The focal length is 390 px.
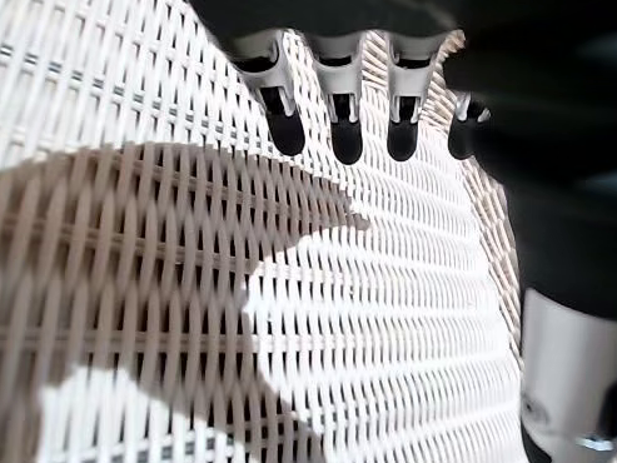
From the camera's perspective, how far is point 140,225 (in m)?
0.130

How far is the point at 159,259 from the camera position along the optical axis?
0.422ft

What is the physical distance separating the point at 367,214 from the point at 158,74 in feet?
0.367

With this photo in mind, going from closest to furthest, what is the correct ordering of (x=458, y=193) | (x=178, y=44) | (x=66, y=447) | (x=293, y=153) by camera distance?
(x=66, y=447)
(x=293, y=153)
(x=178, y=44)
(x=458, y=193)

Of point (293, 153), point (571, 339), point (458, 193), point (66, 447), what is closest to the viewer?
point (571, 339)

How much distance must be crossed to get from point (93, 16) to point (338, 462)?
182mm

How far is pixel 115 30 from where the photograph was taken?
0.517 feet

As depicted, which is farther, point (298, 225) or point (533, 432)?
point (298, 225)

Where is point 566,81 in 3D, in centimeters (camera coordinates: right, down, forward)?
(3.1, -1.8, 4.5)

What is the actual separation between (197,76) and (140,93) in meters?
0.029

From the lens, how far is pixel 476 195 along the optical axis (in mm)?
303

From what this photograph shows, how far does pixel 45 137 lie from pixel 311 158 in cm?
10.6

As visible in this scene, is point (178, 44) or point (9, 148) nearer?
point (9, 148)

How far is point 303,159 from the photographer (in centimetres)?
19.4

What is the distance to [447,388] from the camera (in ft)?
0.620

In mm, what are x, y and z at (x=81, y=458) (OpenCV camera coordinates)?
(-53, 54, 95)

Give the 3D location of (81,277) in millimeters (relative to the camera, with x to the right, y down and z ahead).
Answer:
(-60, 13, 113)

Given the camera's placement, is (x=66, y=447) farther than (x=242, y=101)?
No

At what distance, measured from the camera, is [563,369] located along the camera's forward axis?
65mm

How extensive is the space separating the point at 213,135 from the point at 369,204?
3.53 inches

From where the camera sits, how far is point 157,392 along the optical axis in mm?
111

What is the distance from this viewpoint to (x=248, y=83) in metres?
0.122
